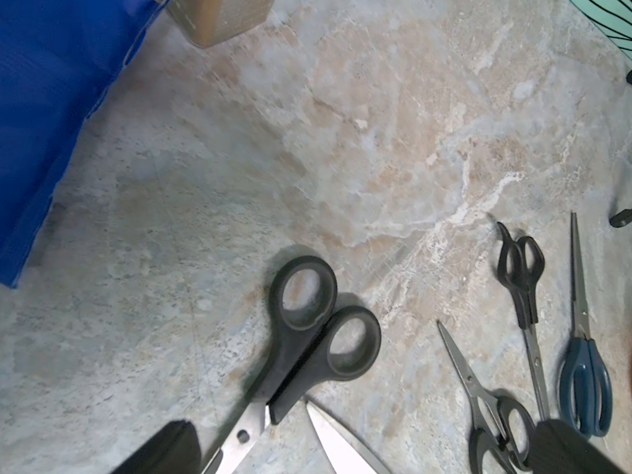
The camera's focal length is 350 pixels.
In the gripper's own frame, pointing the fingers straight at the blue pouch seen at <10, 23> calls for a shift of 11 cm left and 9 cm up.
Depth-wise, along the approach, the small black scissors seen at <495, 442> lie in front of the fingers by 8 cm.
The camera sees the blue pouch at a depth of 11 cm.
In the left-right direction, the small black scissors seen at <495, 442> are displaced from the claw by 8 cm right.
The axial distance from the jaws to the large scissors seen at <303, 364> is 6 cm.
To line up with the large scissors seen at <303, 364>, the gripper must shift left.
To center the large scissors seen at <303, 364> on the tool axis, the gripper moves 3 cm left and 3 cm down.
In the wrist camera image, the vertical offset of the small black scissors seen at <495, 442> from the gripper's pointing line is 12 cm down.
